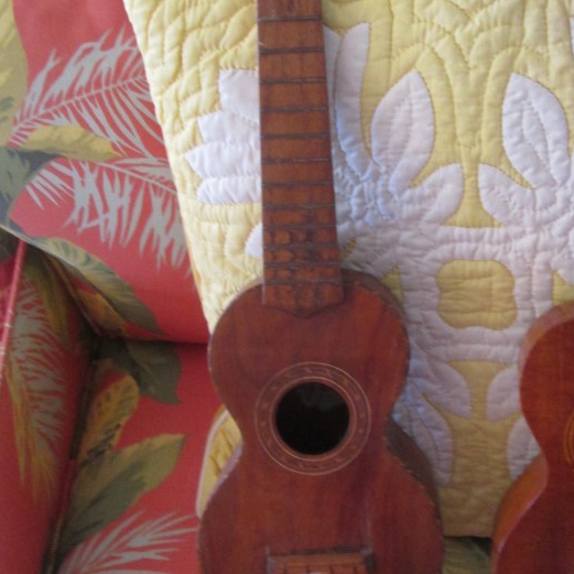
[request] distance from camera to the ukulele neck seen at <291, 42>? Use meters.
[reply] I'd say 0.680 meters.
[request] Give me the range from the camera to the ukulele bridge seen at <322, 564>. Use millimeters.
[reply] Looks like 742 millimeters.
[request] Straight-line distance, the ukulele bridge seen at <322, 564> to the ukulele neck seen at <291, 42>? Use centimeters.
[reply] My estimate is 32.2 centimeters.
